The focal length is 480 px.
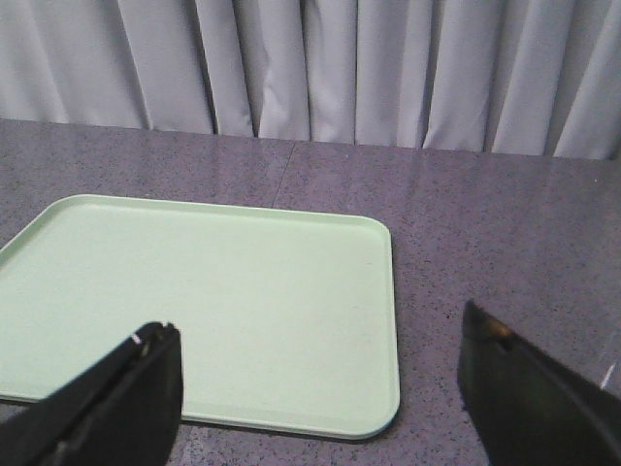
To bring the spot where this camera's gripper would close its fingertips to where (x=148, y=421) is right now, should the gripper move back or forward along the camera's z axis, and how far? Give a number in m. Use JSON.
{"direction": "back", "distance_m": 0.019}

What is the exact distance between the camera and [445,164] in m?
0.681

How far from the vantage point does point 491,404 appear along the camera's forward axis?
0.321 feet

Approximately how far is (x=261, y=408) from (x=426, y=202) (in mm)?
346

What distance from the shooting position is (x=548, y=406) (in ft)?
0.251

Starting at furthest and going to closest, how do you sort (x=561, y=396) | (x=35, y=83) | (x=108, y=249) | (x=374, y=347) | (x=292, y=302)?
(x=35, y=83) > (x=108, y=249) > (x=292, y=302) > (x=374, y=347) > (x=561, y=396)

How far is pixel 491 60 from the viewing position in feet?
2.121

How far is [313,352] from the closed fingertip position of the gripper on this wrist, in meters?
0.271

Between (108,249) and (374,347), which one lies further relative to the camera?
(108,249)

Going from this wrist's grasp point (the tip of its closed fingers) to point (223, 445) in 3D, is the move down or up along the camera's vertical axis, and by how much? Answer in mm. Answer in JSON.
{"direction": "down", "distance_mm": 114}

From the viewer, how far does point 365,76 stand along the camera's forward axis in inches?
26.78

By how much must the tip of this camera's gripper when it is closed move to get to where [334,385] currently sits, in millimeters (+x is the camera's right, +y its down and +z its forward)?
(17, 89, 236)

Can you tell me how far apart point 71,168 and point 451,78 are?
0.530 meters

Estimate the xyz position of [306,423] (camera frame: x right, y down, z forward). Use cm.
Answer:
(-0.1, 13.6, 32.4)

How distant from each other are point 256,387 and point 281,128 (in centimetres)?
47.1

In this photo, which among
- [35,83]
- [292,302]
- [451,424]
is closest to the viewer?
[451,424]

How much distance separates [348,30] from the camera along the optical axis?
647 mm

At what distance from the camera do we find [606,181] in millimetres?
647

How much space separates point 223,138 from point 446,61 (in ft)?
1.129

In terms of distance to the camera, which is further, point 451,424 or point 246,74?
point 246,74

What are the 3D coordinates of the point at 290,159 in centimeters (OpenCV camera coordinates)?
(-2.4, -8.9, 68.5)

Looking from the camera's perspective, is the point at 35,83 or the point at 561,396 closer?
the point at 561,396

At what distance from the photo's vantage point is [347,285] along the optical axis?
0.448m

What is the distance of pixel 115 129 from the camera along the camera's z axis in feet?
2.500

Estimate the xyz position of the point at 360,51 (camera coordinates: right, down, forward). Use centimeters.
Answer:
(7.3, -23.4, 66.3)

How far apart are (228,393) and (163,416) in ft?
0.838

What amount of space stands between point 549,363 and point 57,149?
0.741 meters
